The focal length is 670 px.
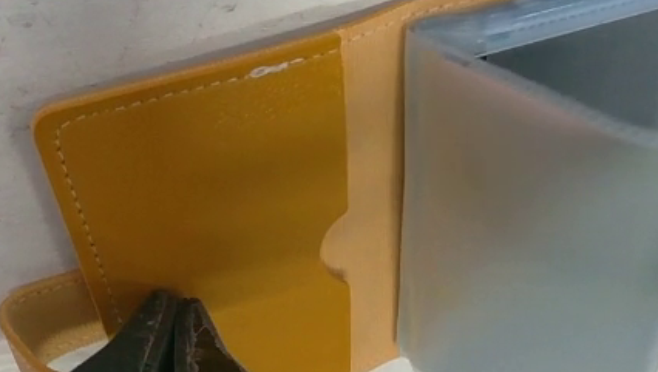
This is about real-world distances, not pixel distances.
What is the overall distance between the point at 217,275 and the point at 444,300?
5.5 centimetres

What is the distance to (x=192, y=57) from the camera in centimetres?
12.3

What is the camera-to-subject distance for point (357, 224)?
160 millimetres

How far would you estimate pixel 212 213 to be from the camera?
139mm

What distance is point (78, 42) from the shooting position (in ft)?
0.367

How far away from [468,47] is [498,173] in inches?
1.01

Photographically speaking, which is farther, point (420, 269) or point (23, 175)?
point (420, 269)

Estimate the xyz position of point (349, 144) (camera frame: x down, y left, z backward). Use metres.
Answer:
(-0.009, -0.004, -0.146)

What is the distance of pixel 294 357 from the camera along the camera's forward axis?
6.86 inches

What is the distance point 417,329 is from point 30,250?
9.8cm

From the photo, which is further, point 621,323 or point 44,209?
point 621,323

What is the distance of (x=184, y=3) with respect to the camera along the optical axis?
11.7cm

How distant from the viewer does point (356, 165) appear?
151 mm

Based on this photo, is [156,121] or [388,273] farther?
[388,273]

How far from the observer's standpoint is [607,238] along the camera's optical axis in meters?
0.140

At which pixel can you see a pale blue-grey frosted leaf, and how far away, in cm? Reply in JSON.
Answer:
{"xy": [536, 240], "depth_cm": 14.5}

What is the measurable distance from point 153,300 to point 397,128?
0.209ft

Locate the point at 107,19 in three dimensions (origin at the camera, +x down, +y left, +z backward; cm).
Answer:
(-2.9, 3.8, -11.2)
